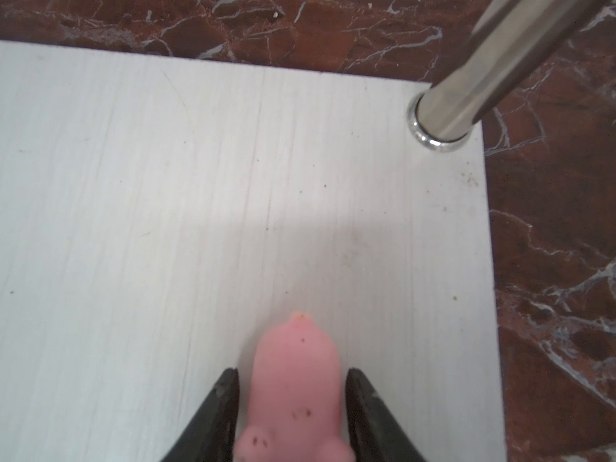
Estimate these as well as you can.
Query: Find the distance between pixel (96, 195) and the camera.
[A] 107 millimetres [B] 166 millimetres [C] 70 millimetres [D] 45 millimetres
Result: A
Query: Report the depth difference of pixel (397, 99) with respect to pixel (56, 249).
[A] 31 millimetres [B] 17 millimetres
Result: A
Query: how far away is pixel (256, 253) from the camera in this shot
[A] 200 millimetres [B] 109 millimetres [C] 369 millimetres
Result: B
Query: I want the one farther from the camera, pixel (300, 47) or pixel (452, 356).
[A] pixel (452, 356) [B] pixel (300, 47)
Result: B
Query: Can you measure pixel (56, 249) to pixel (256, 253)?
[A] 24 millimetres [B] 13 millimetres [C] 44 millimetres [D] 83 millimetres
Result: D
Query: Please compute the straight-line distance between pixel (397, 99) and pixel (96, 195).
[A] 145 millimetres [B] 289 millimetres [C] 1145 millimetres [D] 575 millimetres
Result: A
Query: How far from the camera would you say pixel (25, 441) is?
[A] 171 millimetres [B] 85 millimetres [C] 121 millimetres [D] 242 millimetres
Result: B
